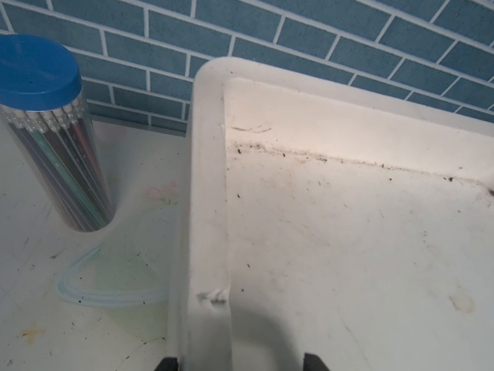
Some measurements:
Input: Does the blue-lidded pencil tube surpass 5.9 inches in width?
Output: Nope
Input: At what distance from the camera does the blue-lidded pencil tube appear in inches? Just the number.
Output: 7.3
